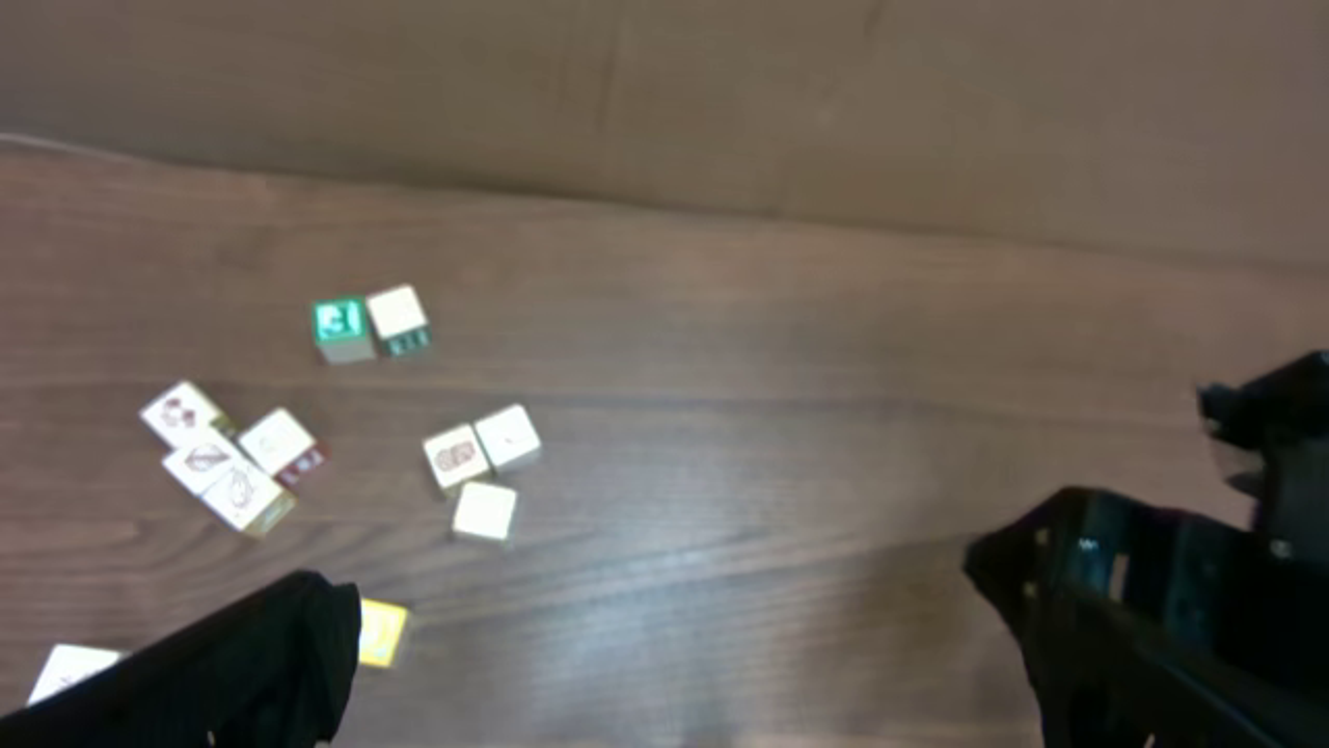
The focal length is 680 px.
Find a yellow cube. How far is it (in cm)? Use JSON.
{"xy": [381, 616], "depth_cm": 36.0}
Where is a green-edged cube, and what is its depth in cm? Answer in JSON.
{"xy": [343, 339], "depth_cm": 41.9}
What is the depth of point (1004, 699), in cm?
43.5
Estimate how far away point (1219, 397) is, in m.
0.267
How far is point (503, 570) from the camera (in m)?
0.410
